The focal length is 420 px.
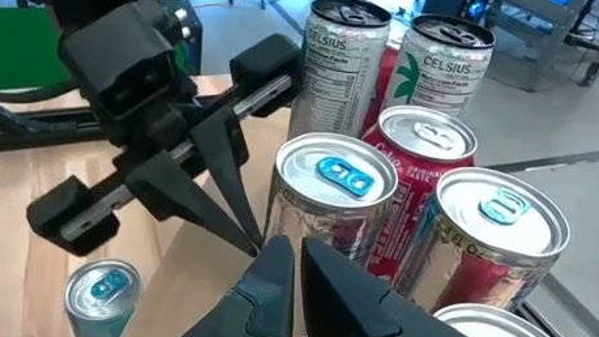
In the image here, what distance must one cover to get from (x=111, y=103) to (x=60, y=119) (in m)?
0.503

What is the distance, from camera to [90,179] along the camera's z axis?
55.8 centimetres

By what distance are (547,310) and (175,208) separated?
176.8cm

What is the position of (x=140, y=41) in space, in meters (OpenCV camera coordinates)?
(-0.078, -0.062, 0.204)

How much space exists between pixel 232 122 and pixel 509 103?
3.040 m

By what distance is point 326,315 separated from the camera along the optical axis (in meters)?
0.080

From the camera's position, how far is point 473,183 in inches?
7.47

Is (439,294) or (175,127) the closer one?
(439,294)

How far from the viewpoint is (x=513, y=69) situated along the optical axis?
3308 mm

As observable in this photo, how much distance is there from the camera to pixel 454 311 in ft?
0.482

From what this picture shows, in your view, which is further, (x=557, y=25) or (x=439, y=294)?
(x=557, y=25)

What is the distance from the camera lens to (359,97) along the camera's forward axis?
0.305 m

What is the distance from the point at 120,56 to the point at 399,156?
0.488 feet

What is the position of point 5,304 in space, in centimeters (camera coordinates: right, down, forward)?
(-29.4, 13.6, 39.5)

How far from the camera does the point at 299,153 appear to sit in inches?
7.43

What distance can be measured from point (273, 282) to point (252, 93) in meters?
0.205

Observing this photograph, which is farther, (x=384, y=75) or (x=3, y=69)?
(x=3, y=69)

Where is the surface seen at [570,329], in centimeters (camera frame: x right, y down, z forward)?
(96.6, 57.7, 156.2)

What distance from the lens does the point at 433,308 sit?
0.188 metres

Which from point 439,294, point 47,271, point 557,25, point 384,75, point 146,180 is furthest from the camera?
point 557,25

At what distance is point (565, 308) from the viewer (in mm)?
1633

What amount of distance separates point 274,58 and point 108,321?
0.202m

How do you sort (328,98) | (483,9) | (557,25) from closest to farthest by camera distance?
1. (328,98)
2. (557,25)
3. (483,9)
